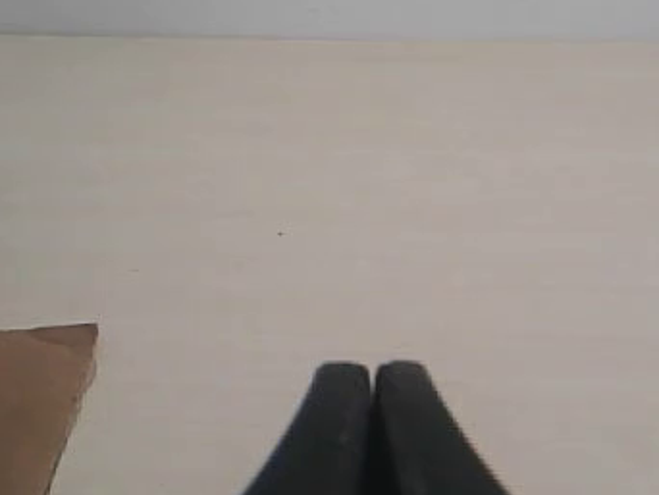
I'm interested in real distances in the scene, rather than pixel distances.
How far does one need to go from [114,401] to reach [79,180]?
178mm

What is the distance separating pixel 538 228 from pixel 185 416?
0.215m

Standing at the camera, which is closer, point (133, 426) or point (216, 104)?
point (133, 426)

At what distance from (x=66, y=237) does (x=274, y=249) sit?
0.350 feet

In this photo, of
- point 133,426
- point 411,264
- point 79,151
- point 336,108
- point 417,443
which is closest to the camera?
point 417,443

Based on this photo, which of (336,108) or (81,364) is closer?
(81,364)

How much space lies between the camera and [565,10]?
676 millimetres

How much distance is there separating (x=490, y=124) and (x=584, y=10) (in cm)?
15.0

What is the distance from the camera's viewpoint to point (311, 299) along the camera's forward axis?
17.79 inches

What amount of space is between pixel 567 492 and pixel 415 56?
386 mm

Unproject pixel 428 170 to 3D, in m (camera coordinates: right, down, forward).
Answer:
(0.058, -0.045, 0.546)

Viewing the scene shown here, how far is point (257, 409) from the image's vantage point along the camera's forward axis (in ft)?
1.297

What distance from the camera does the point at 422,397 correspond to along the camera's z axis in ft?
0.349

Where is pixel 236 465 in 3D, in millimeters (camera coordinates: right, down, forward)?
(-35, 82, 373)

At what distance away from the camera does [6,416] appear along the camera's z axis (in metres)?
0.385

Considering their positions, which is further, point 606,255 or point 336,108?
point 336,108

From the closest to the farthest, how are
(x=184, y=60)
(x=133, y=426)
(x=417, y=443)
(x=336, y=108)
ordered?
1. (x=417, y=443)
2. (x=133, y=426)
3. (x=336, y=108)
4. (x=184, y=60)

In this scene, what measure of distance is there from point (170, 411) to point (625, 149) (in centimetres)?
32.4

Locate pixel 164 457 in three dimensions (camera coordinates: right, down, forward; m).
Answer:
(-0.063, 0.080, 0.376)

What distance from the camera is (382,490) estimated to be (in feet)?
0.323

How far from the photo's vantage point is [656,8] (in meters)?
0.673

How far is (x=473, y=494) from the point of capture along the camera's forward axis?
0.286 ft

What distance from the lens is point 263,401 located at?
1.310 ft
